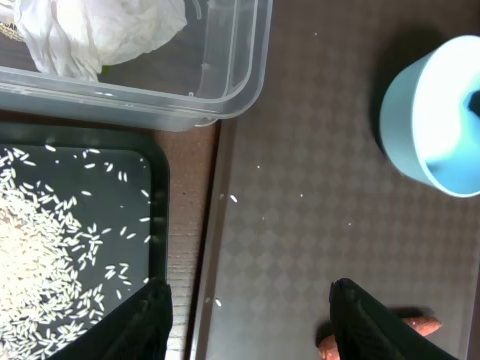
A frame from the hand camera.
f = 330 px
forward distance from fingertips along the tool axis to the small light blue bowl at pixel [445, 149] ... 205 millimeters.
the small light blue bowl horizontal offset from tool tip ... Right 178 millimeters.
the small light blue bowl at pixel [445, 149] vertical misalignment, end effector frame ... Down 31 millimeters.
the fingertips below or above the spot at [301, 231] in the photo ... Below.
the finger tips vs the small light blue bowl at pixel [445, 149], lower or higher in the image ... Lower.
